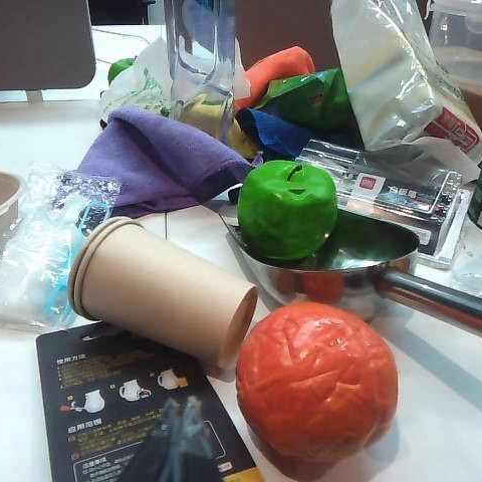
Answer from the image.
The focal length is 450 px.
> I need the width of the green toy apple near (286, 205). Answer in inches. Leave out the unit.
3.0
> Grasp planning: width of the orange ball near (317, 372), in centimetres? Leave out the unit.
7.3
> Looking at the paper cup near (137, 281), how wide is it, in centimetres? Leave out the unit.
5.8
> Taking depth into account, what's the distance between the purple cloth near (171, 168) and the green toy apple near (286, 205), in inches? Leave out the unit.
6.2
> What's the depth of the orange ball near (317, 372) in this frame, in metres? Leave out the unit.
0.197
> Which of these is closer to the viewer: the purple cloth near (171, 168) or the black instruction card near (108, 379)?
black instruction card
